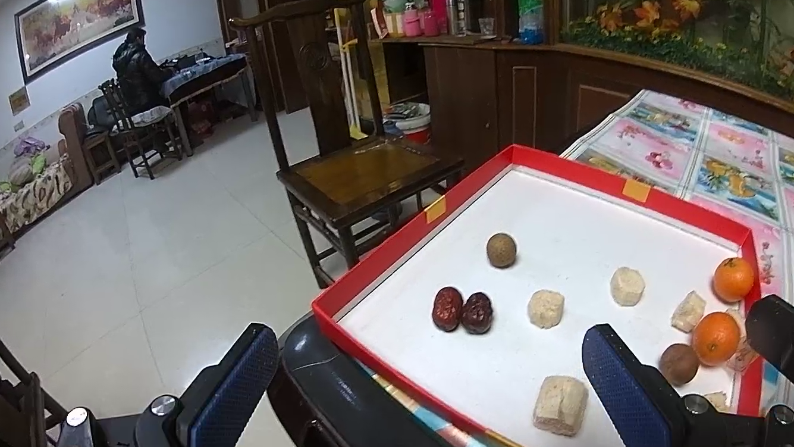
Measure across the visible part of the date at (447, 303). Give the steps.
Actual span ≈ 2.7 cm
Opposite edges: (443, 330), (451, 287)
Span in pixels = √((451 - 443)² + (330 - 287)²) = 44 px
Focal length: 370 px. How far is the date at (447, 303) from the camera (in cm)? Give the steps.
Distance from the camera = focal length × actual span / span in pixels = 370 × 2.7 / 44 = 22.7 cm
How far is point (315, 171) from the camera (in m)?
1.055
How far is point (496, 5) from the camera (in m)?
1.432
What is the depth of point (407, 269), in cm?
26.4
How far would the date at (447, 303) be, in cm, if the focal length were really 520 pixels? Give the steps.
Distance from the camera = focal length × actual span / span in pixels = 520 × 2.7 / 44 = 31.9 cm
